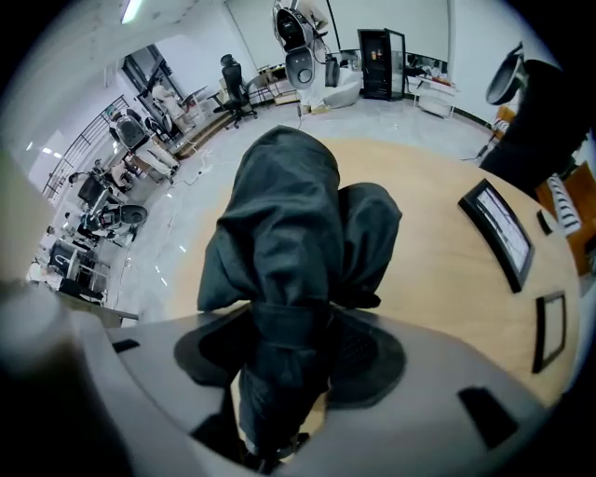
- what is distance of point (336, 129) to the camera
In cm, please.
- Roughly 108.7 cm from the viewpoint.
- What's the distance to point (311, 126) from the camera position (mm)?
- Depth: 1227 mm.
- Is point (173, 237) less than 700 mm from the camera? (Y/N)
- N
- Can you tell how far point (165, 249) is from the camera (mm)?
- Point (165, 249) sits about 1005 mm away.
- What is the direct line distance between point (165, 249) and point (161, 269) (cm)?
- That's roughly 19.3 cm.
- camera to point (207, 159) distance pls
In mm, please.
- About 1586 mm.
